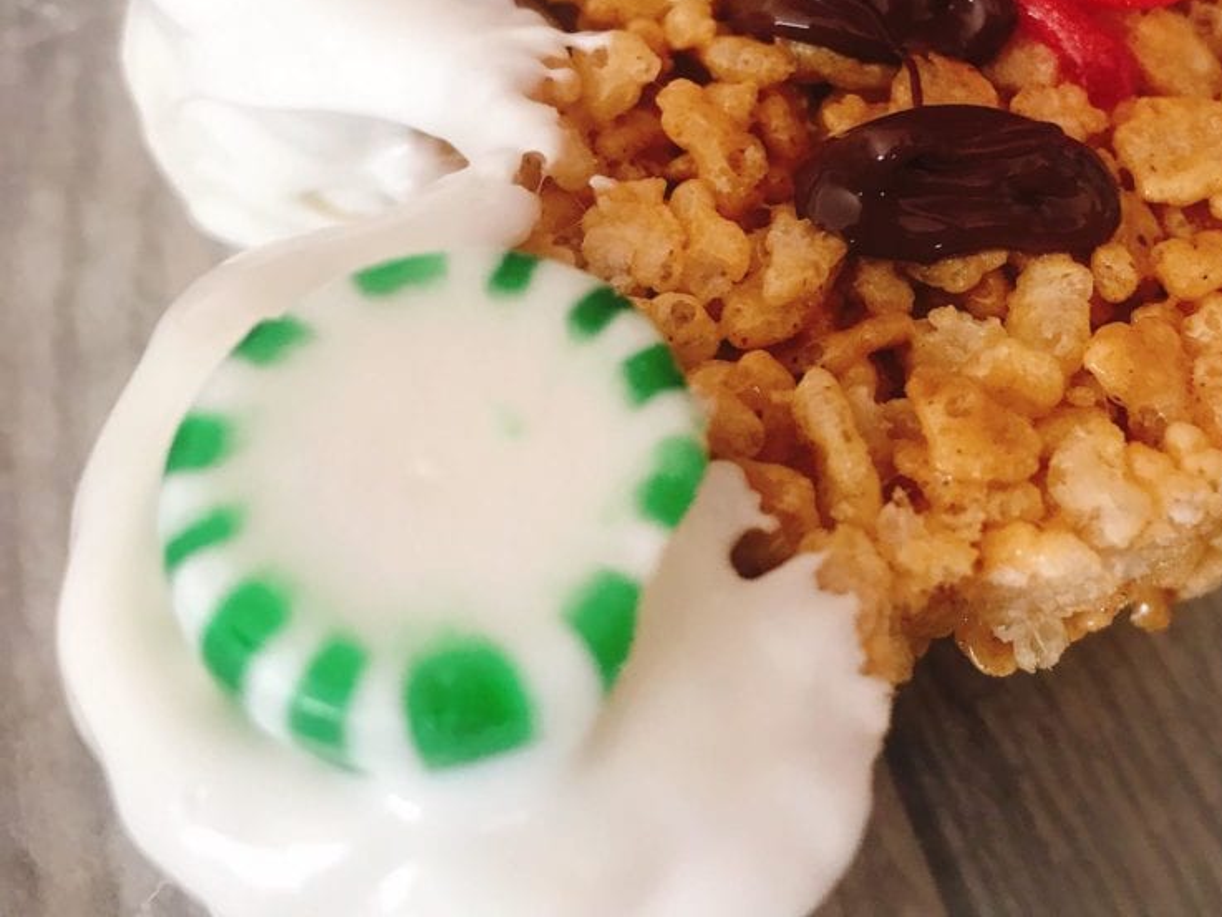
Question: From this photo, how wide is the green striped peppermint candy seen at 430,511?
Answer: About 2.4 cm.

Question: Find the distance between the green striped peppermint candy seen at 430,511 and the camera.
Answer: About 10.5 cm.

